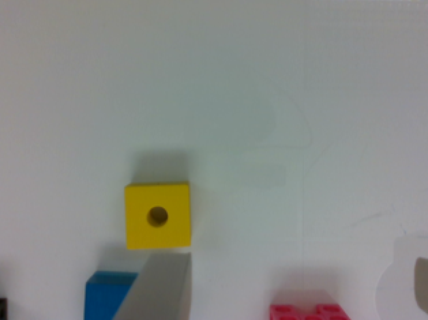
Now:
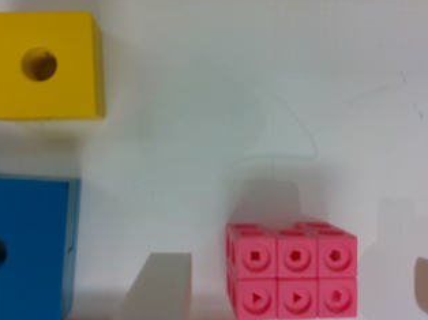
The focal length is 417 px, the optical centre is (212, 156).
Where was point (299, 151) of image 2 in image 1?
[319, 257]
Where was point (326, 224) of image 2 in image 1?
[337, 307]
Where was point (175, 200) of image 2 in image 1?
[236, 289]
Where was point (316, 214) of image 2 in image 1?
[331, 298]
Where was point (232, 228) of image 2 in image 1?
[274, 310]
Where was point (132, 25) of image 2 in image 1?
[209, 176]
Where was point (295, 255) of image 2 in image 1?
out of view
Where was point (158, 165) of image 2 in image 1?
[226, 266]
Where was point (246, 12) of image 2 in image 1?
[282, 166]
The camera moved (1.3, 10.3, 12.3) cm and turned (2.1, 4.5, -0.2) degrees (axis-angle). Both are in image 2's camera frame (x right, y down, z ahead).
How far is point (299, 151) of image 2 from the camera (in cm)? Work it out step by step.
Same point in image 1: (319, 257)
Lens distortion: small
Without the rotation = (319, 257) rotated by (-2.1, -4.5, 0.2) degrees = (285, 272)
Disparity in y = 272 - 151 = 121 px
Pixels from centre = 272 - 156 = 116 px
Depth = (focal length * move down - pixels from centre * move ahead) / disparity = (417 * 10.3 - 116 * 12.3) / 121 = (4295.1 - 1426.8) / 121 = 2868.3 / 121 = 23.7 cm
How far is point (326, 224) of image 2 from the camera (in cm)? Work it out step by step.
Same point in image 1: (337, 307)
Lens distortion: small
Without the rotation = (337, 307) rotated by (-2.1, -4.5, 0.2) degrees = (303, 322)
Disparity in y = 322 - 224 = 98 px
Pixels from centre = 322 - 156 = 166 px
Depth = (focal length * move down - pixels from centre * move ahead) / disparity = (417 * 10.3 - 166 * 12.3) / 98 = (4295.1 - 2041.8) / 98 = 2253.3 / 98 = 23.0 cm
